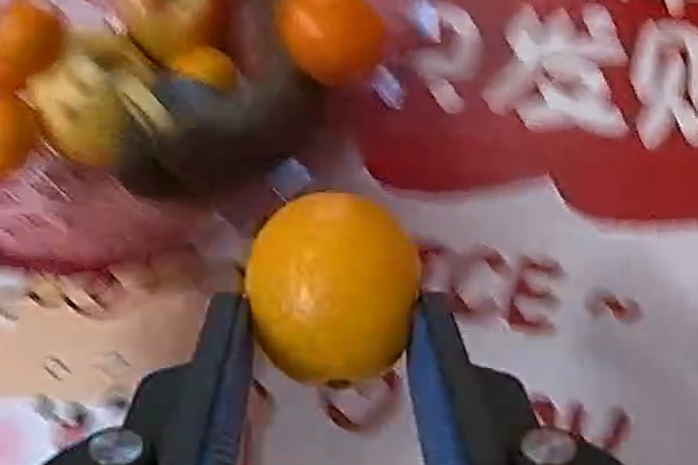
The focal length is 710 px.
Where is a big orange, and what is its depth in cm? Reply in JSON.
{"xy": [335, 274], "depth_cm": 11.2}
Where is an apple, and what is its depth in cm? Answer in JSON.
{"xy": [174, 4], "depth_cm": 35.7}
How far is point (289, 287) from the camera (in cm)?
11.3
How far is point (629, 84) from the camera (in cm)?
31.5
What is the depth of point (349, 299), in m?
0.11
